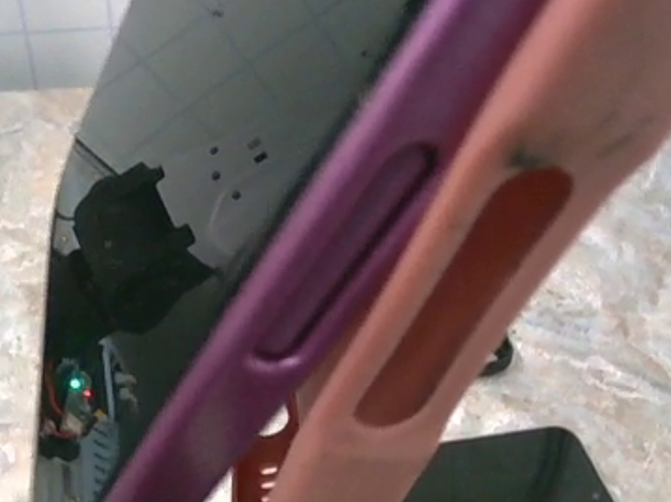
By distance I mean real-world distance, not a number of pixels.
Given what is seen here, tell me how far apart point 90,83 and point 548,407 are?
0.54m

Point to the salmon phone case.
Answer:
(535, 92)

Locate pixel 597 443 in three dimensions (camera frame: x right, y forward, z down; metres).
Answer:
(0.135, 0.389, 0.101)

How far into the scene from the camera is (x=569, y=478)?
14.11 inches

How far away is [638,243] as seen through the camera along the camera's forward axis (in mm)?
528

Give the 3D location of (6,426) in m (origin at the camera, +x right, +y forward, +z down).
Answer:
(-0.172, 0.363, 0.092)

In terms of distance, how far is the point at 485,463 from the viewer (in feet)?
1.19

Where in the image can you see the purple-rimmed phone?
(189, 185)

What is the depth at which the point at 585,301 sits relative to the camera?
1.561ft

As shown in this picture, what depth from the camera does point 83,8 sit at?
2.194ft

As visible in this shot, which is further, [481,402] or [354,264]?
[481,402]

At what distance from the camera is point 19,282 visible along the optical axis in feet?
1.47

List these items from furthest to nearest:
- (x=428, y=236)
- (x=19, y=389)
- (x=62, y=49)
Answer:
(x=62, y=49)
(x=19, y=389)
(x=428, y=236)

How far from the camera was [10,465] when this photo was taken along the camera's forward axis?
1.133 feet

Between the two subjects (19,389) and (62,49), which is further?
(62,49)

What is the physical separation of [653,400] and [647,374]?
19 millimetres

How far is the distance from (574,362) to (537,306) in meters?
0.05

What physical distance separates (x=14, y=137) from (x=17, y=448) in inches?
12.39

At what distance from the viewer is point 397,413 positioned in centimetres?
5.9
